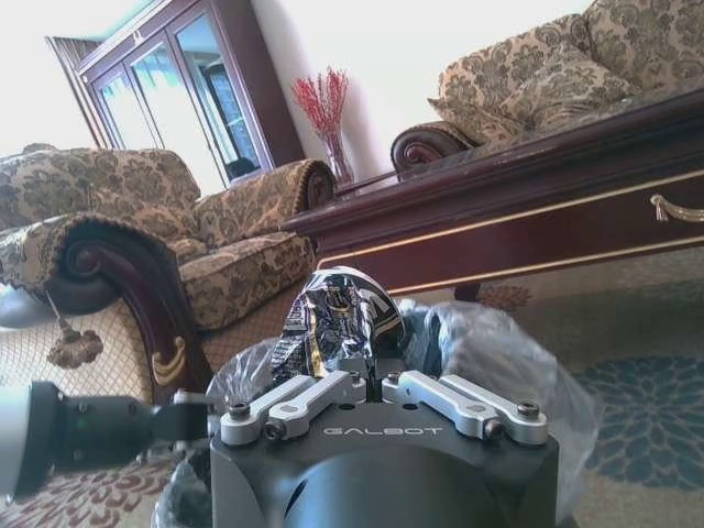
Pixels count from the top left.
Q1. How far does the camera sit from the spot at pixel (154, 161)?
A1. ~185.1 centimetres

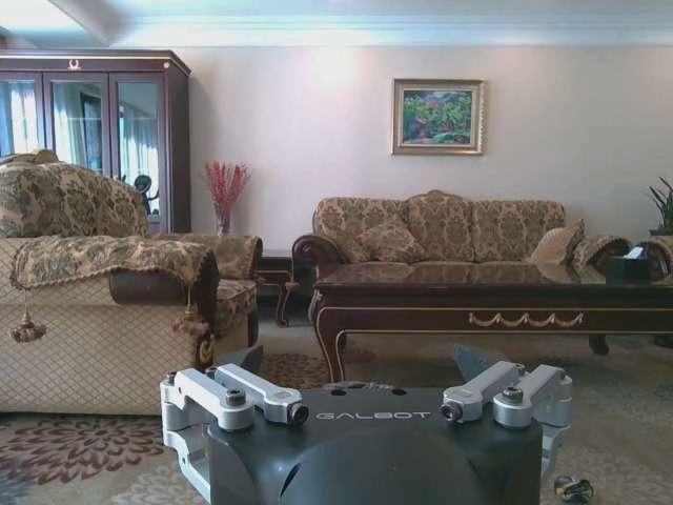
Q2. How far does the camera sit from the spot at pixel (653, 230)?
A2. ~349.7 centimetres

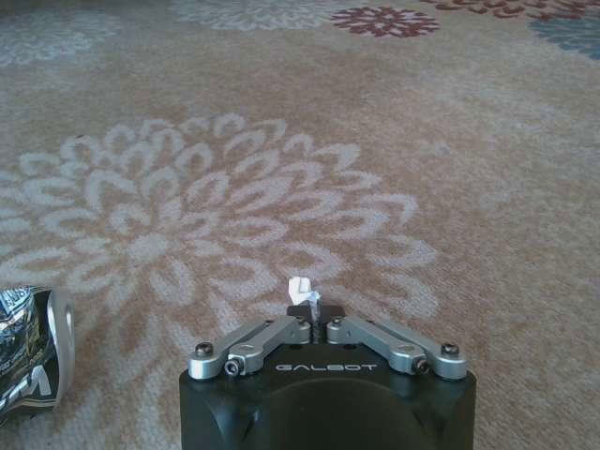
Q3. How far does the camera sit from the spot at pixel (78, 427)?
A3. ~19.7 centimetres

